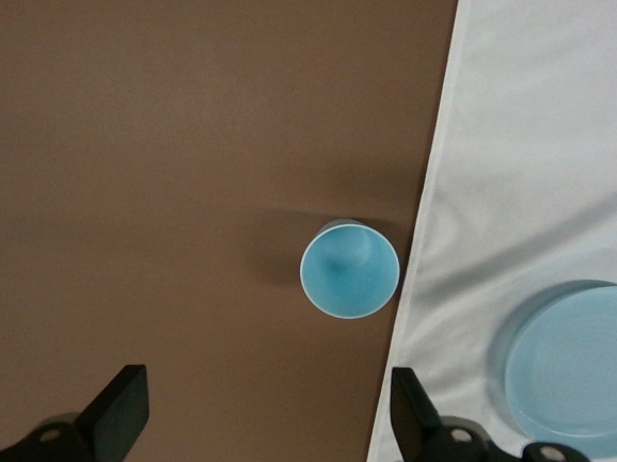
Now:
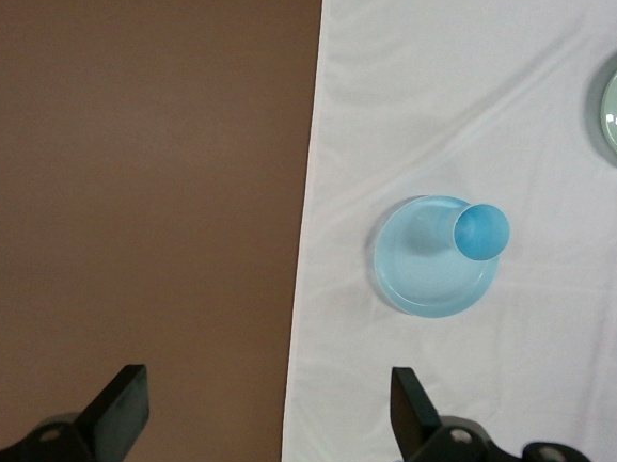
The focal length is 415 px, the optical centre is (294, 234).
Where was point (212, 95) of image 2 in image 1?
[275, 113]
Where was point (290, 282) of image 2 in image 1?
[375, 389]
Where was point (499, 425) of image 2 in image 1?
out of view
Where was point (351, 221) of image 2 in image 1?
[474, 310]
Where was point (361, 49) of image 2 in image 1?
[520, 47]
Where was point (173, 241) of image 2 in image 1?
[207, 325]
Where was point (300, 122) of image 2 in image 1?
[410, 160]
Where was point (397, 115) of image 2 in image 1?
[565, 156]
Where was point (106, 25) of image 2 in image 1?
out of view
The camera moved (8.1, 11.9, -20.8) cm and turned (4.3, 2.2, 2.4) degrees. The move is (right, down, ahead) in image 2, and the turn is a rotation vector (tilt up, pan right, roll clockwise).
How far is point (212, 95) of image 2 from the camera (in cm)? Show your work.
Match in image 1: (275, 113)
Lens distortion: small
Corrected for the turn = (275, 113) rotated by (-4.3, -2.2, -2.4) degrees = (255, 147)
Shift in y = 147 - 95 = 52 px
Pixels from centre = 147 - 234 = -87 px
Depth = (focal length * move down - pixels from centre * move ahead) / shift = (415 * 11.9 - (-87) * (-20.8)) / 52 = (4938.5 - 1809.6) / 52 = 3128.9 / 52 = 60.2 cm
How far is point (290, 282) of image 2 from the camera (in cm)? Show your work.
Match in image 1: (375, 389)
Lens distortion: small
Corrected for the turn = (375, 389) rotated by (-4.3, -2.2, -2.4) degrees = (368, 421)
Shift in y = 421 - 282 = 139 px
Pixels from centre = 421 - 234 = 187 px
Depth = (focal length * move down - pixels from centre * move ahead) / shift = (415 * 11.9 - 187 * (-20.8)) / 139 = (4938.5 - (-3889.6)) / 139 = 8828.1 / 139 = 63.5 cm
